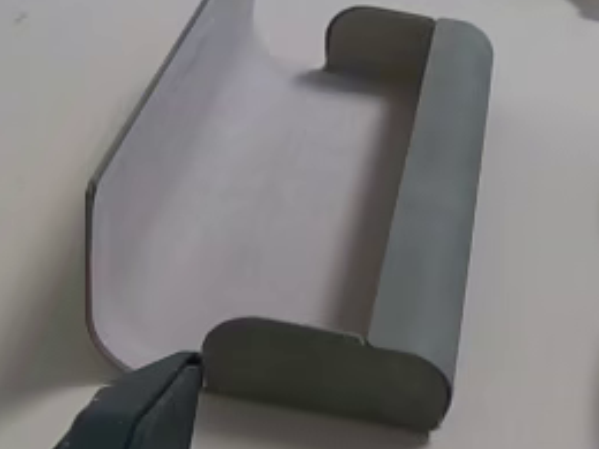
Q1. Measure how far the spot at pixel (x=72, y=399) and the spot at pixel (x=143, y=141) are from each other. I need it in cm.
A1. Around 6.3 cm, point to point.

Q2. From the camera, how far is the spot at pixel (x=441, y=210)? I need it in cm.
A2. It's 23.5 cm away.

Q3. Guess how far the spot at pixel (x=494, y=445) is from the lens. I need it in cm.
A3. It's about 21.4 cm away.

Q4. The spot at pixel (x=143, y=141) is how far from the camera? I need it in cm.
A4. Roughly 21.9 cm from the viewpoint.

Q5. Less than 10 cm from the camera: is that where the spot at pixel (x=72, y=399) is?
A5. no

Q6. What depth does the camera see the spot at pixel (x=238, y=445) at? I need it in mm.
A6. Maybe 209 mm.

